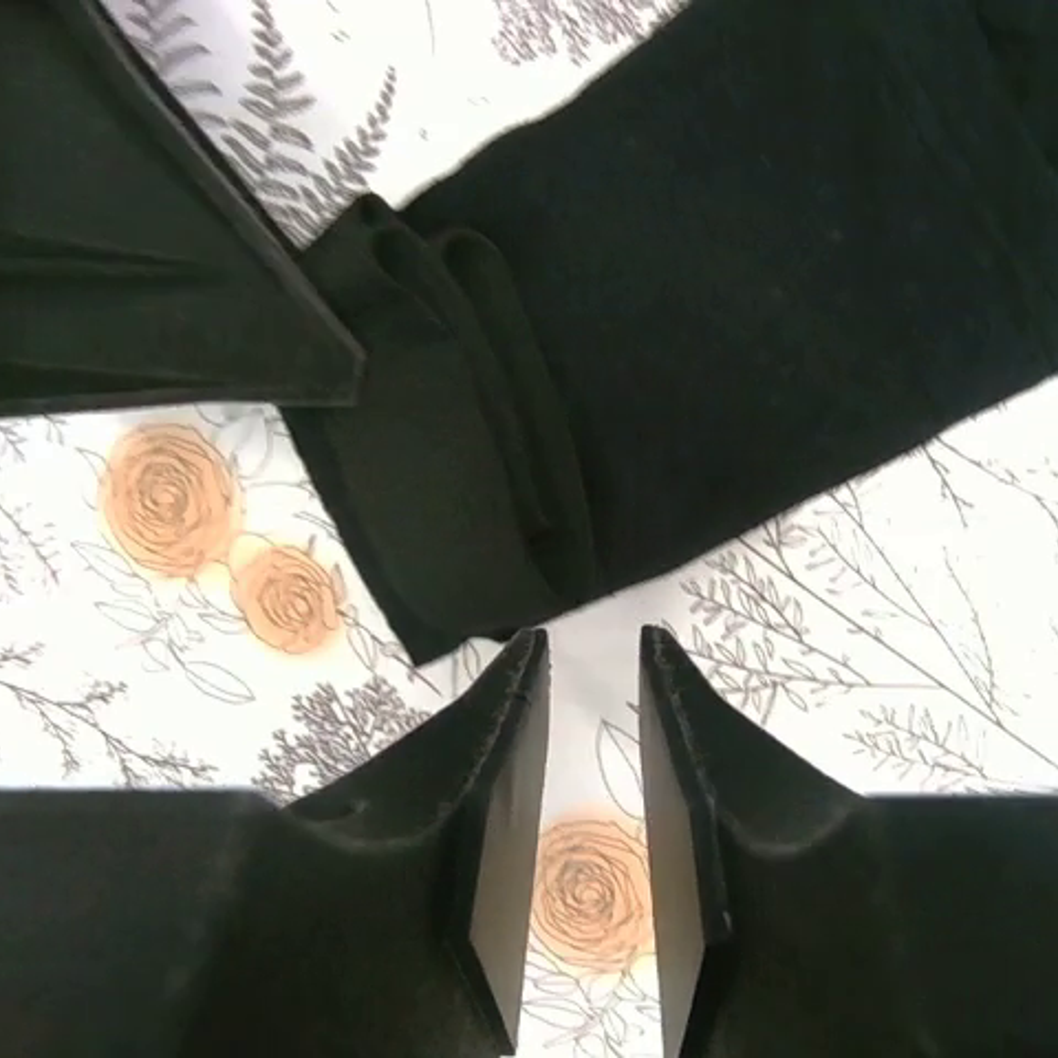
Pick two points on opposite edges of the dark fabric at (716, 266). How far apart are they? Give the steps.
Real size ≈ 10.5 cm
Edge pixels: (616, 66), (827, 488)
Apparent size = √((827 - 616)² + (488 - 66)²) = 472 px
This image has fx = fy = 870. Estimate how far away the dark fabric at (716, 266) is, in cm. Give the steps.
Distance from the camera = focal length · real size / apparent size = 870 · 10.5 / 472 = 19.4 cm
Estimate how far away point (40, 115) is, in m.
0.122
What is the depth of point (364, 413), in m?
0.176
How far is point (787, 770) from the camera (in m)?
0.086
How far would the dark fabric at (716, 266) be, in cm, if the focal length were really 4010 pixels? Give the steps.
Distance from the camera = focal length · real size / apparent size = 4010 · 10.5 / 472 = 89.2 cm
